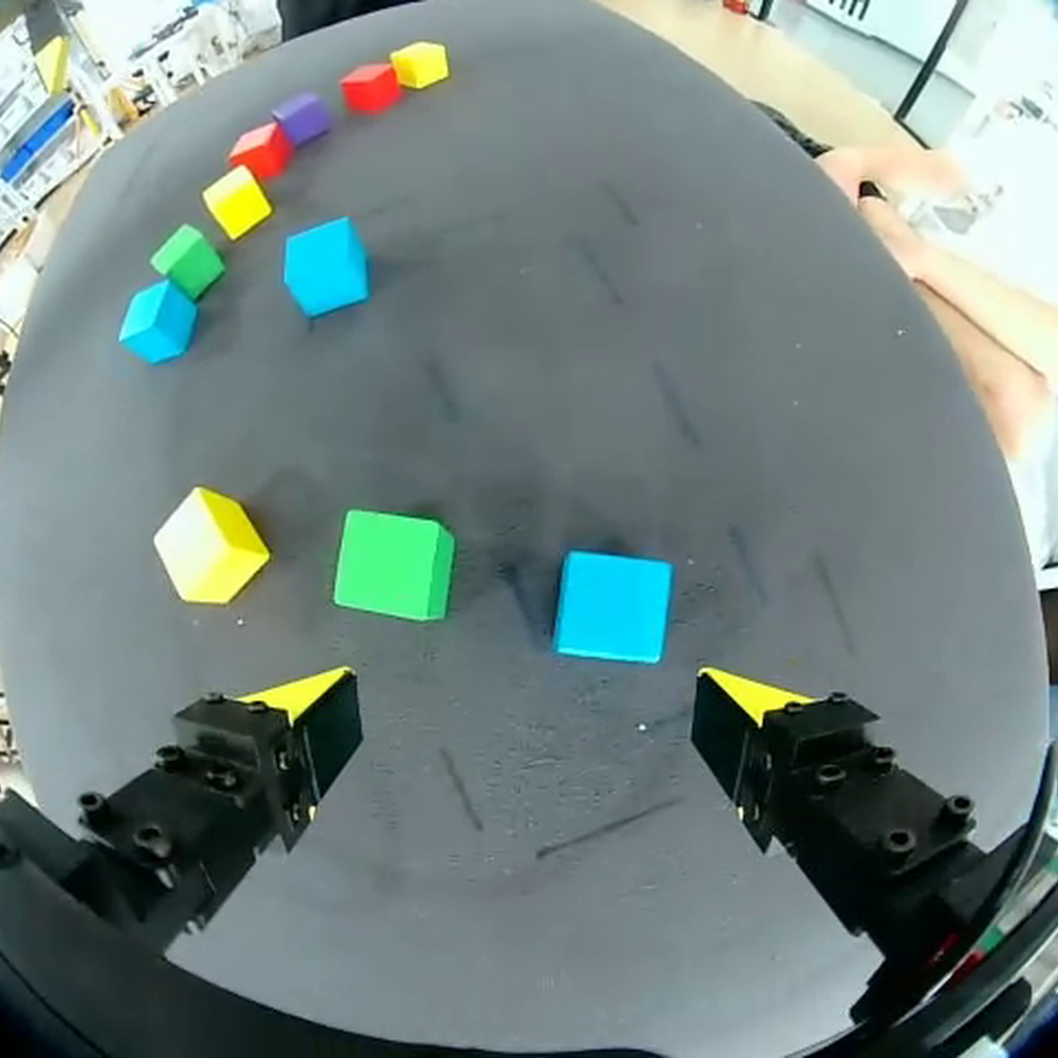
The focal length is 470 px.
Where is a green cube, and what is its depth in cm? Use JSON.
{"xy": [393, 563], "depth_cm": 13.1}
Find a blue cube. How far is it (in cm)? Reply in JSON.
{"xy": [611, 605], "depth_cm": 13.0}
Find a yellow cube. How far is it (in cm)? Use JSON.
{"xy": [208, 545], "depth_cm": 13.0}
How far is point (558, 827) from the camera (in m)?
0.141
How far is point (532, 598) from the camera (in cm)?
15.9
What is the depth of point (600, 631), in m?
0.129
